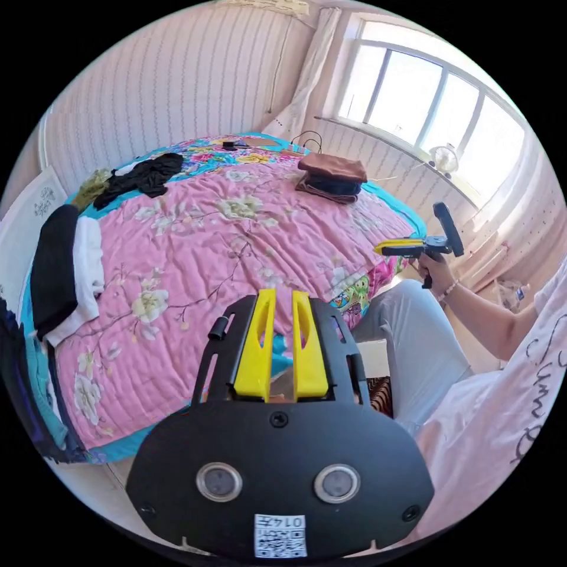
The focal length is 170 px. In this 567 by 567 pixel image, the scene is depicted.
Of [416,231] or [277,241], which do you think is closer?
[277,241]

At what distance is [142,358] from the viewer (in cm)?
26.0

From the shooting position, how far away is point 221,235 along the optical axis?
1.587 feet

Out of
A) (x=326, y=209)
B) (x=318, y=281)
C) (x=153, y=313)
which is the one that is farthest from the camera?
(x=326, y=209)

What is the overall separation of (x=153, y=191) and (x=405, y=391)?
1217 millimetres

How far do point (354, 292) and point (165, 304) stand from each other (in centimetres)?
51.6

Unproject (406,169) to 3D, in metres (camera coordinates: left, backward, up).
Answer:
(-1.168, -1.110, 1.175)

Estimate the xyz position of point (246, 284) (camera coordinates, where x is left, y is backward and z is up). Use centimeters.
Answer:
(9.8, -40.4, 1.2)

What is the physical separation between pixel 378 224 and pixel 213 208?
71.3 cm

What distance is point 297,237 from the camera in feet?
1.70

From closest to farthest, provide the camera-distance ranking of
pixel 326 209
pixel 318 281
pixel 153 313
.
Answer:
pixel 153 313 → pixel 318 281 → pixel 326 209

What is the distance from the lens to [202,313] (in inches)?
13.54

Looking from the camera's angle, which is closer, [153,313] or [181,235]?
[153,313]

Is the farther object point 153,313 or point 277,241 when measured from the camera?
point 277,241

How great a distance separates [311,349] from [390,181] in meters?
2.01

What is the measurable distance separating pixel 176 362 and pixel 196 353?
0.05 metres

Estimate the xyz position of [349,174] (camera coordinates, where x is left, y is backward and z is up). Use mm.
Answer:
(-290, -626, 529)

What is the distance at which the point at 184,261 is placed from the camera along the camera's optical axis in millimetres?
408

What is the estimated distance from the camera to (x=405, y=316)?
0.41 metres

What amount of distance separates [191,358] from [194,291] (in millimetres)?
159

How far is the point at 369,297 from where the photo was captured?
0.53 metres

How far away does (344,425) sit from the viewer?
43mm

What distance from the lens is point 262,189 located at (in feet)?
2.16
